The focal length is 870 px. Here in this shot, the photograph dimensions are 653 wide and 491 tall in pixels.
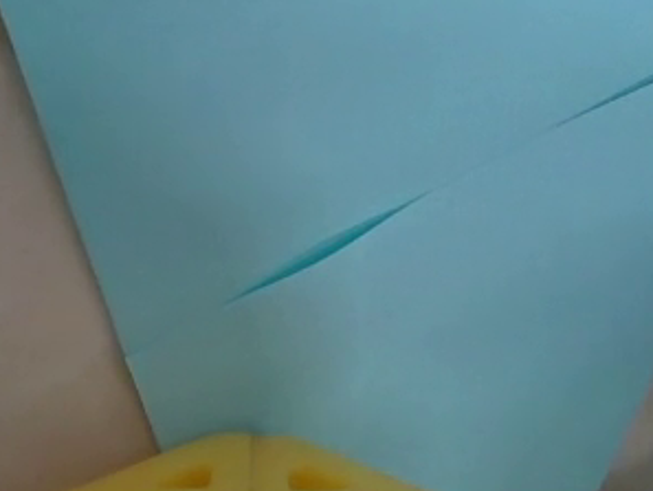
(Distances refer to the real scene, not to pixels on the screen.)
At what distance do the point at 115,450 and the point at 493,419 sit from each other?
0.141 feet

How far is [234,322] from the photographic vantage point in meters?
0.080

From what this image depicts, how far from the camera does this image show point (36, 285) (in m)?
0.072

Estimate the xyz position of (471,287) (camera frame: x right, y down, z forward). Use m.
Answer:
(0.015, 0.004, 0.092)

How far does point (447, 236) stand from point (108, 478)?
0.131 feet

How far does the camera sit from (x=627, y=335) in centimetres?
10.8

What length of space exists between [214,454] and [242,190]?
0.027m

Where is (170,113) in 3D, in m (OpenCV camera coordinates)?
(-0.013, -0.011, 0.069)

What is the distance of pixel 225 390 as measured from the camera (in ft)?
0.270

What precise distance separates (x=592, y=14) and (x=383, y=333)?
38 millimetres

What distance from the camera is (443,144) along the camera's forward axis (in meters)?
0.084

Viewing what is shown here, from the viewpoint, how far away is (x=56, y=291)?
0.073 meters

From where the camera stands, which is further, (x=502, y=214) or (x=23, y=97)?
(x=502, y=214)

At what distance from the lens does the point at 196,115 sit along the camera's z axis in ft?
0.232

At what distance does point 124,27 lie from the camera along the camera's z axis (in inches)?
2.57

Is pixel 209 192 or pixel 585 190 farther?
pixel 585 190

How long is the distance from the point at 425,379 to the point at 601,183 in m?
0.028

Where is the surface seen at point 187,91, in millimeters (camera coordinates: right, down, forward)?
(-11, -13, 69)

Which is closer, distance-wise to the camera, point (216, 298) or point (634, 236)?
point (216, 298)

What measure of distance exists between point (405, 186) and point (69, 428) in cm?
3.8

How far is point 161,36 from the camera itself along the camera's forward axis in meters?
0.067
